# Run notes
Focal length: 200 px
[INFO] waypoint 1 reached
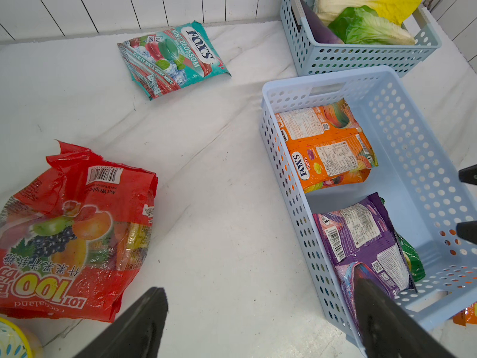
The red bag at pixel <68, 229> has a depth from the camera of 216 mm.
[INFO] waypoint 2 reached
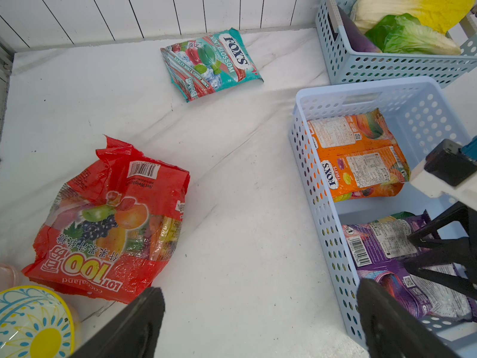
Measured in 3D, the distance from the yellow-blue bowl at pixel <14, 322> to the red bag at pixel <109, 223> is 146 mm.
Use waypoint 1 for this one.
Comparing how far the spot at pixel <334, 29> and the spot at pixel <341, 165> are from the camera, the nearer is the spot at pixel <341, 165>.
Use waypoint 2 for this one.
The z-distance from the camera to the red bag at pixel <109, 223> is 233 mm.
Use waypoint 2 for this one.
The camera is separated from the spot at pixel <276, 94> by 389 mm.
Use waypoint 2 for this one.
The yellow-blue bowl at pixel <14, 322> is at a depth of 236 mm.
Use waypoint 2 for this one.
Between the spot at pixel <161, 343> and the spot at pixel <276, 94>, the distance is 408 mm.
